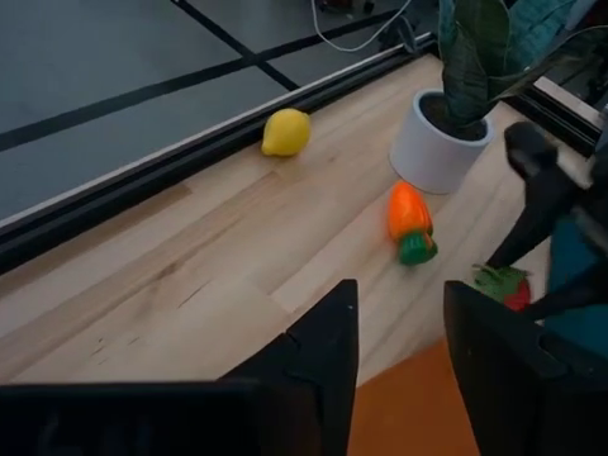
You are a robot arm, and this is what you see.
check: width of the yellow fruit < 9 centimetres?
yes

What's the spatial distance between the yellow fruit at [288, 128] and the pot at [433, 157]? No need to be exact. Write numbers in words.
fifteen centimetres

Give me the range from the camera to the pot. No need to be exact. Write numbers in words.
forty-three centimetres

